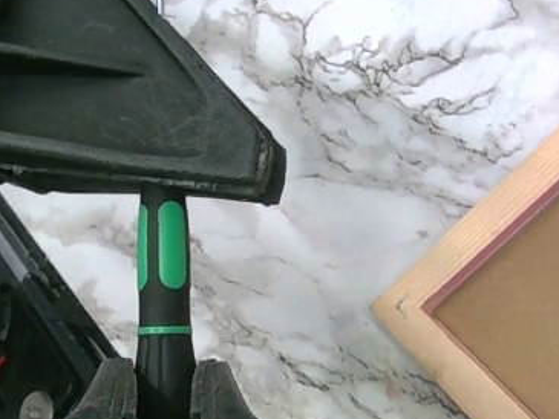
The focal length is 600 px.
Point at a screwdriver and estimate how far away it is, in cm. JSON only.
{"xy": [166, 349], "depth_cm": 13.9}
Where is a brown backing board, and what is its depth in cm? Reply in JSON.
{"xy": [542, 311], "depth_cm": 21.4}
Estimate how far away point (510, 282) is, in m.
0.224
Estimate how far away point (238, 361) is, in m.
0.299
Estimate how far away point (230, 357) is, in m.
0.303
